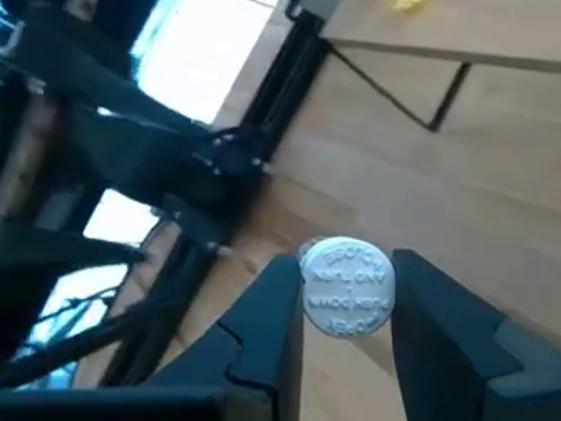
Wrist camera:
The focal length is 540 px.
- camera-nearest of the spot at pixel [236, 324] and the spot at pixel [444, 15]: The spot at pixel [236, 324].
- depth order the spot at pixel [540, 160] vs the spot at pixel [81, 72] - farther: The spot at pixel [540, 160].
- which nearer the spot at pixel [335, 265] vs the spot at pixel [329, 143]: The spot at pixel [335, 265].
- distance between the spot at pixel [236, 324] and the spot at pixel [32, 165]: 176 millimetres.
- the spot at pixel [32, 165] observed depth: 220 millimetres.
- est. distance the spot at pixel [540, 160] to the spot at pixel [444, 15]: 150 millimetres.
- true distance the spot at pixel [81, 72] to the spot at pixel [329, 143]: 364 millimetres.
